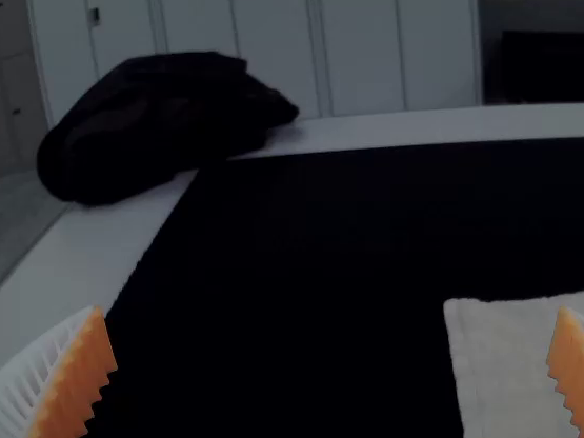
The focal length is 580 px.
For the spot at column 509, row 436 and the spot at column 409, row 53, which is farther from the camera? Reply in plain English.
Between the spot at column 409, row 53 and the spot at column 509, row 436, the one that lies farther from the camera is the spot at column 409, row 53.
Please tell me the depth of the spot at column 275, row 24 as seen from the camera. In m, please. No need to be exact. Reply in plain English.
From the viewpoint of this photo, the spot at column 275, row 24 is 3.2 m away.
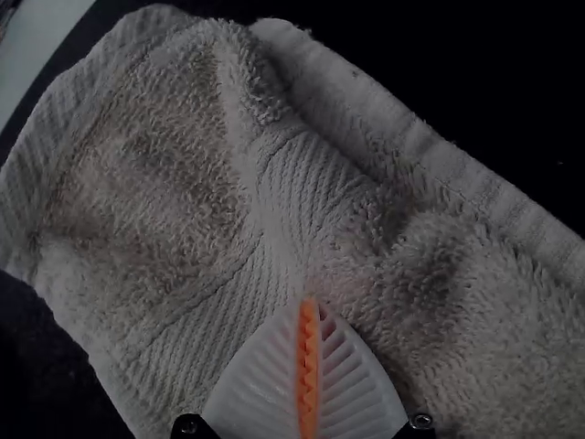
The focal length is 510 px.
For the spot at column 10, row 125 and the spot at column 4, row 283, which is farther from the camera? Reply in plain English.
Between the spot at column 4, row 283 and the spot at column 10, row 125, the one that lies farther from the camera is the spot at column 10, row 125.
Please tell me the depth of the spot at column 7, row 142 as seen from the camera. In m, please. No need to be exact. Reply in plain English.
From the viewpoint of this photo, the spot at column 7, row 142 is 0.3 m away.
